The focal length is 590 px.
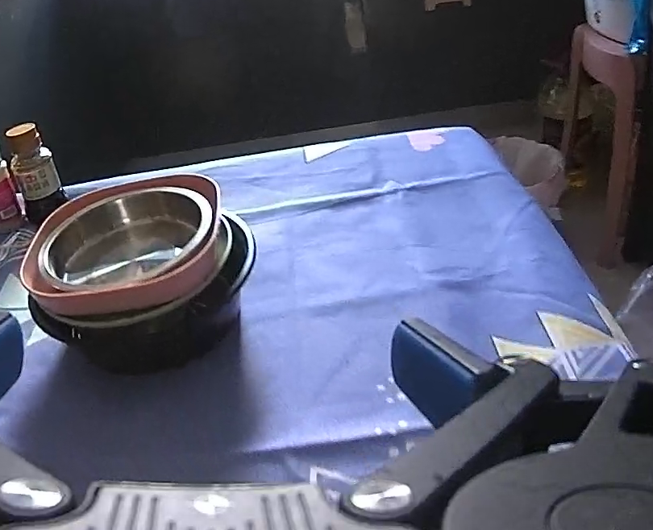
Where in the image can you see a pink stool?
(619,70)

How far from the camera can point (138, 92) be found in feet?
5.103

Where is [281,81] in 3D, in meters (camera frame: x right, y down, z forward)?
(-0.116, -0.504, 1.600)

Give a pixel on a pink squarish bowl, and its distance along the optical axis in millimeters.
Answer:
(122, 288), 345 millimeters

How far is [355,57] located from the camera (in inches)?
61.88

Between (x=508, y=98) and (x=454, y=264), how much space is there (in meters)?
1.357

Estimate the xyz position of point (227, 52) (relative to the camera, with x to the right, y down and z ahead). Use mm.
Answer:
(-258, -572, 1534)

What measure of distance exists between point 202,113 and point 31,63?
2.056 ft

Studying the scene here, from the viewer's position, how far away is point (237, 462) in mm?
333

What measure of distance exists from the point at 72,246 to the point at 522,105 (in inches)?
60.60

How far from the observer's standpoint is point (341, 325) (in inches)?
16.62

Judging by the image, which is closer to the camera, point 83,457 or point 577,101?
point 83,457

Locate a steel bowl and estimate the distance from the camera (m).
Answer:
[132,238], 0.434 m

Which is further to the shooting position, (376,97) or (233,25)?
(376,97)

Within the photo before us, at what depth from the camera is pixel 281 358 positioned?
1.320 feet

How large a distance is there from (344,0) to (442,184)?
1112 millimetres

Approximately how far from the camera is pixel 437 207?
526mm

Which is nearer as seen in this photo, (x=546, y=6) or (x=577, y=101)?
(x=577, y=101)

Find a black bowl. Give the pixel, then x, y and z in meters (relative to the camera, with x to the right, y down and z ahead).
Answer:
[155, 337], at (-0.107, 0.047, 0.369)

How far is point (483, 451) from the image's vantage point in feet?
0.238

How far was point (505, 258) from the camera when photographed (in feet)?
1.495
